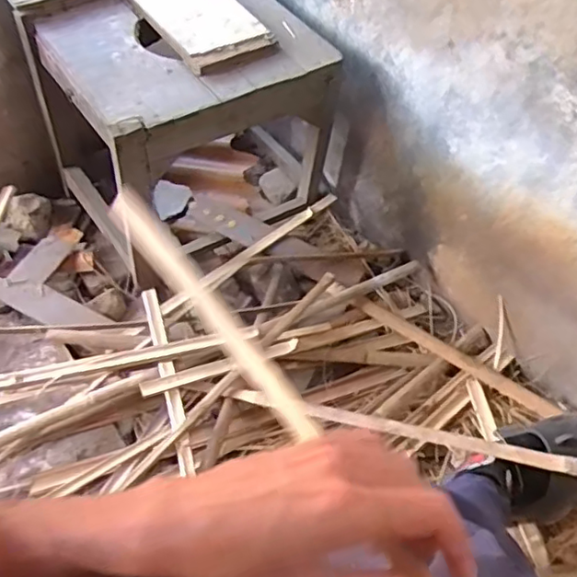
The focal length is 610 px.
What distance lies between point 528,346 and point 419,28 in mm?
576

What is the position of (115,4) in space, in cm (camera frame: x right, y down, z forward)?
(-30.0, -49.3, 102.4)

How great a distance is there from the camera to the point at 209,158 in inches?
54.91

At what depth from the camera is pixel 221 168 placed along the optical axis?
1396 millimetres

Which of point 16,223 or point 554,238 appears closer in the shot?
point 554,238

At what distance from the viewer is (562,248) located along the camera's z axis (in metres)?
0.906

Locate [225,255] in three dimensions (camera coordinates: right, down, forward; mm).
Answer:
(-131, -70, 1255)

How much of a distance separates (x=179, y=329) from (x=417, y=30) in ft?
2.149

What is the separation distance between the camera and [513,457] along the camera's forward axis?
0.883 metres

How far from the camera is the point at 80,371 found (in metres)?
1.014

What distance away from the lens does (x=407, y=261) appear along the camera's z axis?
4.015ft

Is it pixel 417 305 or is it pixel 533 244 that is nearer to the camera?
pixel 533 244

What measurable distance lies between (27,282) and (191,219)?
13.83 inches

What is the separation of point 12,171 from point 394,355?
87.0 centimetres

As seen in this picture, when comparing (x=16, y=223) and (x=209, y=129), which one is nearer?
(x=209, y=129)

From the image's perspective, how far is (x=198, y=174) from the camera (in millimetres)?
1406

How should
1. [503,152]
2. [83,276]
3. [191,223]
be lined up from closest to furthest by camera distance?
[503,152] < [83,276] < [191,223]

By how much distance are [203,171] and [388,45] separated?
0.566m

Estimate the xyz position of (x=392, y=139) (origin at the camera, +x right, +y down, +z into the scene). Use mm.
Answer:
(191, -275, 1101)

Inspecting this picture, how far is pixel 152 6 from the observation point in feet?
3.399

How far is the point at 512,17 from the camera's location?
2.579 ft

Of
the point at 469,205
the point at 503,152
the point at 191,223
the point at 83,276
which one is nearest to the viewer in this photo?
the point at 503,152

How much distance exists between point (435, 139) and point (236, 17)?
400mm
